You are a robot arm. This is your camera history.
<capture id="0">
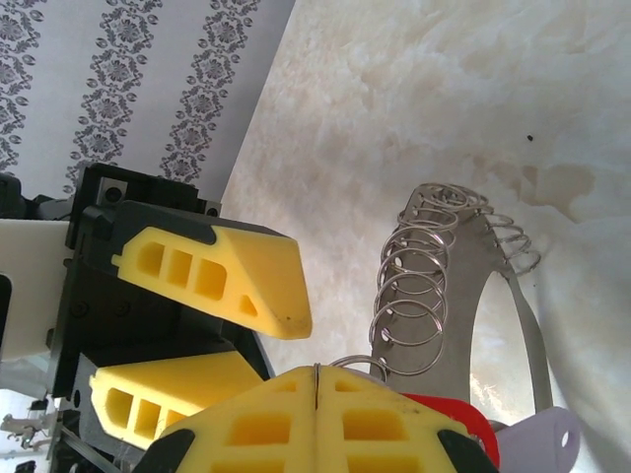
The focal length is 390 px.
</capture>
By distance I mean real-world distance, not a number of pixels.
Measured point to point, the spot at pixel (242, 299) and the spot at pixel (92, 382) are 0.066 metres apart.
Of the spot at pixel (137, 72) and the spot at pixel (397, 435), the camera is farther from the spot at pixel (137, 72).
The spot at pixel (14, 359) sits 0.139 metres from the camera.
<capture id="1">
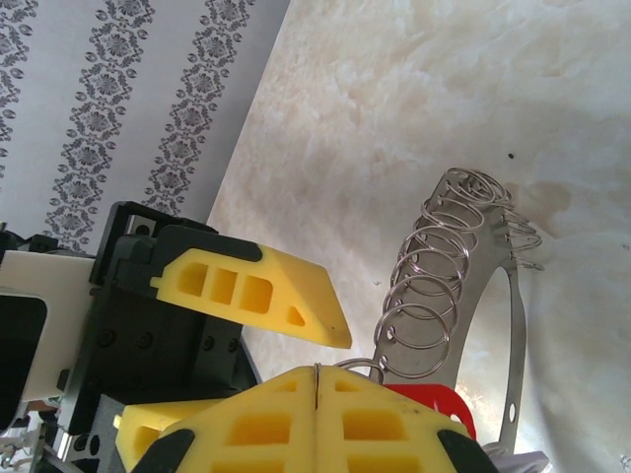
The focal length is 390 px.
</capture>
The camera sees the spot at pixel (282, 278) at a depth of 0.117 metres.
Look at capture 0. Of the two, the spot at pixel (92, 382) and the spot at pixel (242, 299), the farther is the spot at pixel (92, 382).
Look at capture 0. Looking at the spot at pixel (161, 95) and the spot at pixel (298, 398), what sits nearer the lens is the spot at pixel (298, 398).
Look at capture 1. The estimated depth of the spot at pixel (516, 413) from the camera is 0.198 metres.
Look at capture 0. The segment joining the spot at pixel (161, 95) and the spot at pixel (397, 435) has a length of 0.676 metres.
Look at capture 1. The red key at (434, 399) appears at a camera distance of 0.111 metres.
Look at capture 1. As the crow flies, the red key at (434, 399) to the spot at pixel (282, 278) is 0.056 metres.
